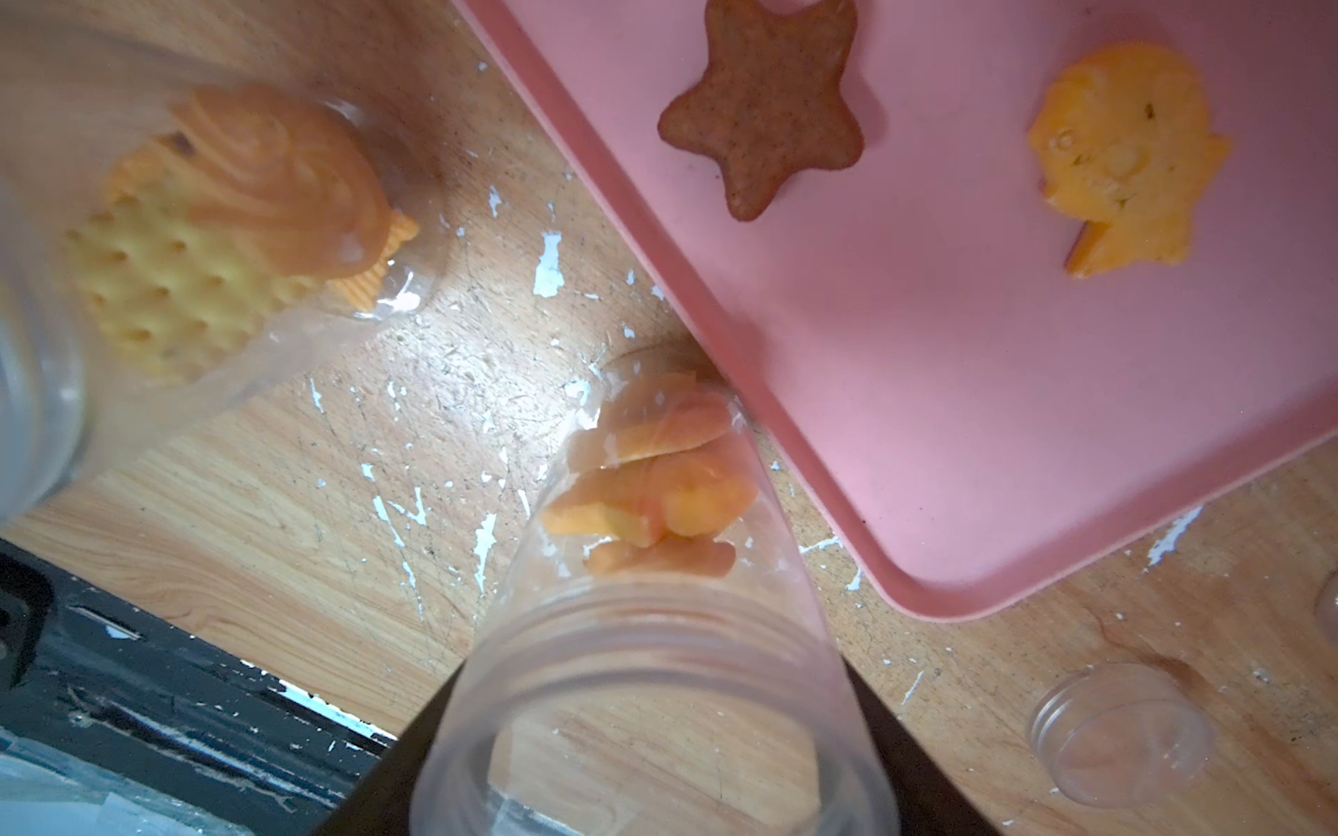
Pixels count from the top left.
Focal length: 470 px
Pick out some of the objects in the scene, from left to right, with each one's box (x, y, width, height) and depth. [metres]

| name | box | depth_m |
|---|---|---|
| yellow square cracker | [67, 176, 255, 209] | 0.098 |
| orange flower-shaped cookie | [157, 84, 235, 195] | 0.094 |
| yellow square cracker | [330, 210, 90, 103] | 0.131 |
| pink tray | [457, 0, 881, 620] | 0.164 |
| brown star cookie | [659, 0, 204, 221] | 0.119 |
| clear plastic lid | [1030, 664, 185, 144] | 0.217 |

